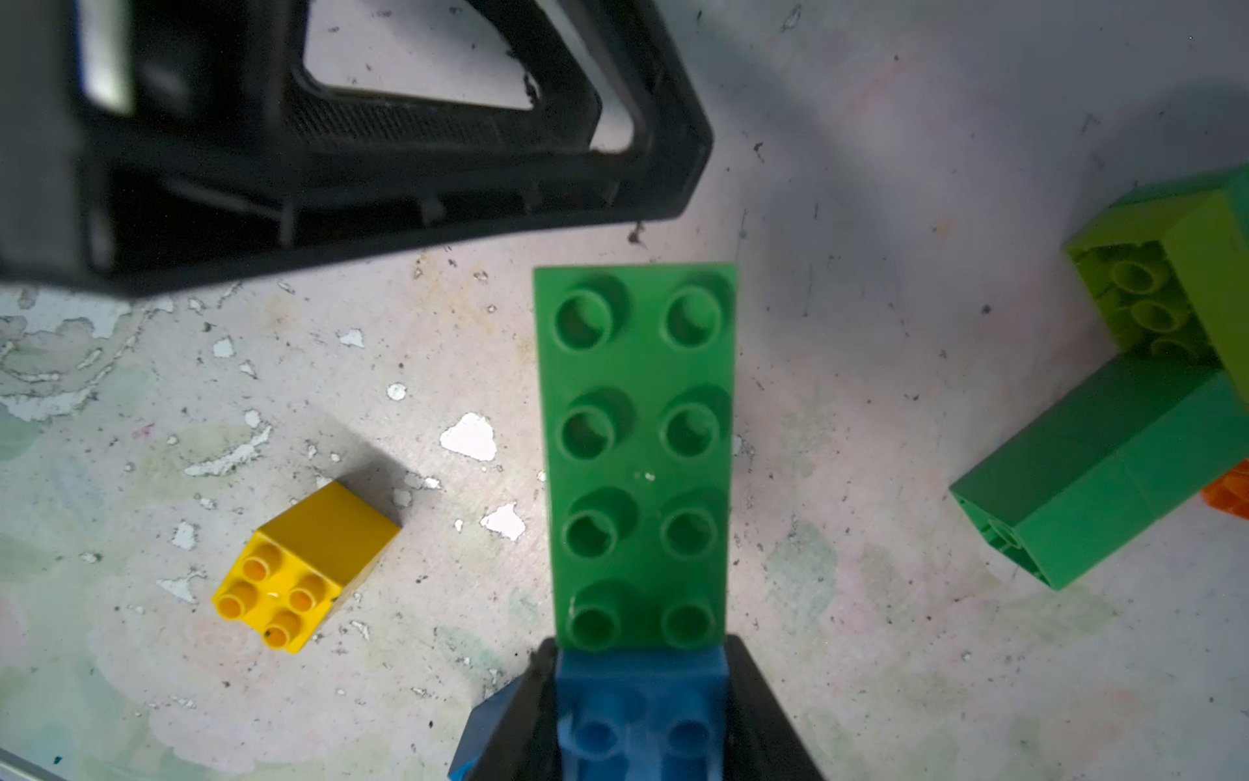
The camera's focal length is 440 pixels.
If only the left half of the picture were kept, would the square yellow brick at <306, 560> be cropped out?
A. no
B. yes
=> A
Suppose a leash fixed at the camera lets a toy go as far as the blue lego brick at <639, 703> at most. Could the toy get to the square yellow brick at <306, 560>?
A. yes
B. no
=> B
